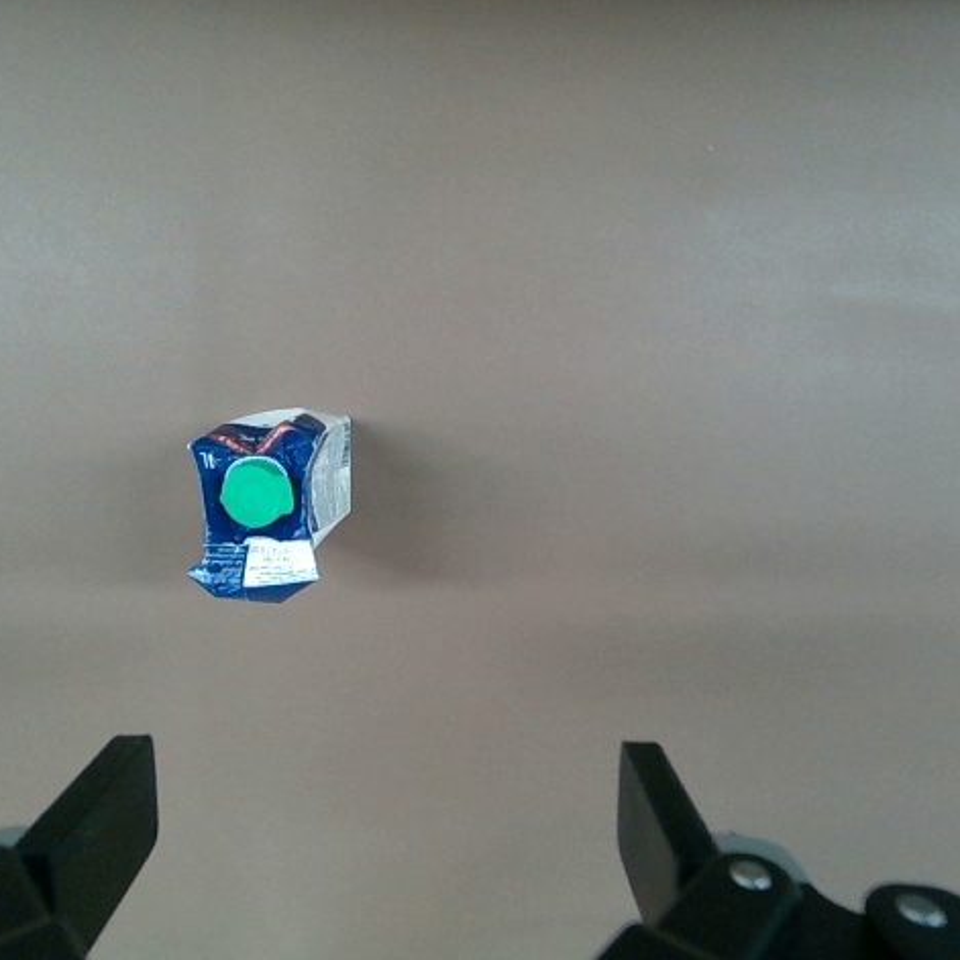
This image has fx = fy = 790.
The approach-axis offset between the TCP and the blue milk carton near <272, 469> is 20.9 cm.
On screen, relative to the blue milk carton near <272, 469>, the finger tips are lower.
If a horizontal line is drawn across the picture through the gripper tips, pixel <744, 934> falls below it.
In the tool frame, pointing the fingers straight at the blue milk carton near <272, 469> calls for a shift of 6.9 cm left and 3.8 cm up.
